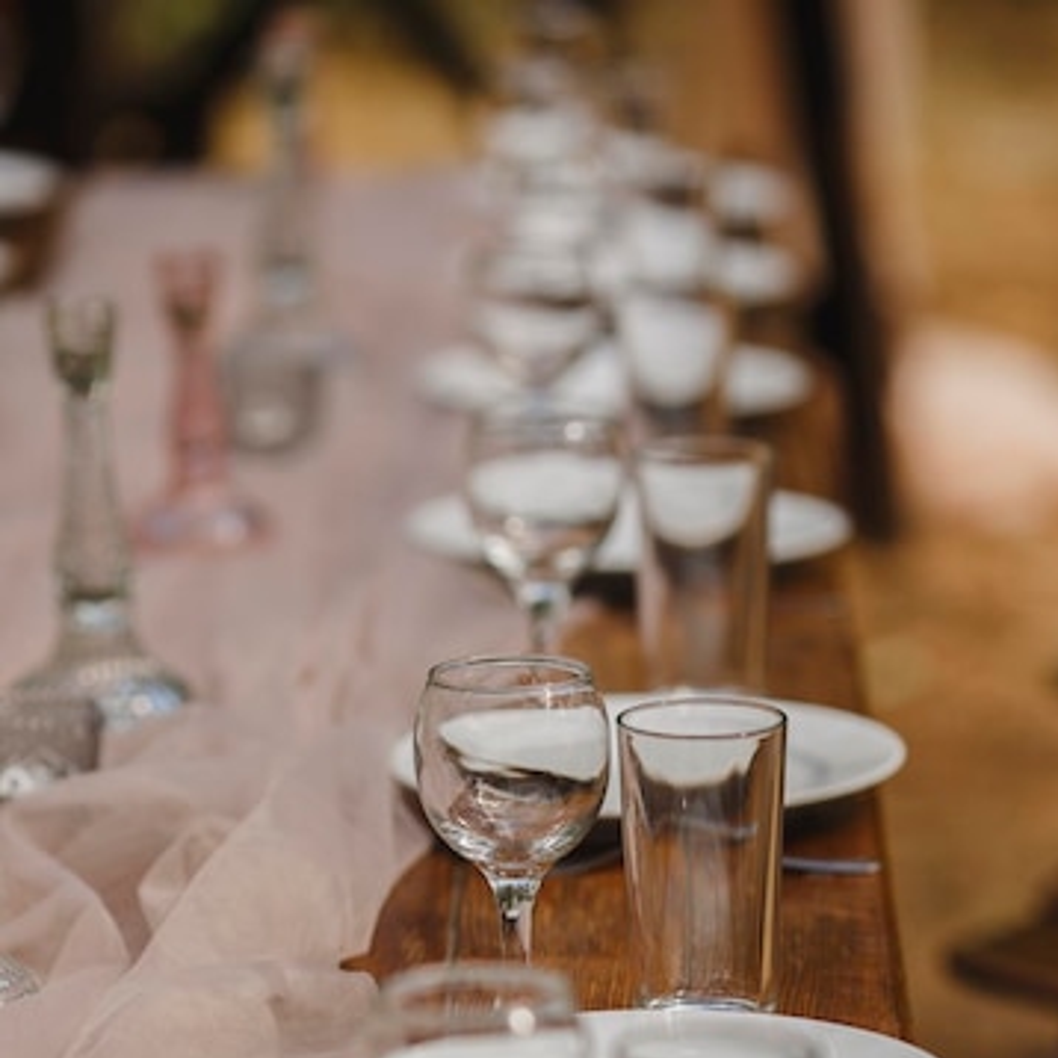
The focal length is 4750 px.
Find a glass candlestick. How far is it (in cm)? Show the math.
Location: (96, 536)
Edge pixels: (72, 299), (113, 728)
Size in pixels = √((113 − 72)² + (728 − 299)²) = 431 px
Real size ≈ 24.3 cm
Distance from the camera = focal length × real size / size in pixels = 4750 × 24.3 / 431 = 267.8 cm
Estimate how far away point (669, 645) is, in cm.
272.0
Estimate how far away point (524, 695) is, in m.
2.045
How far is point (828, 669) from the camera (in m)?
2.839
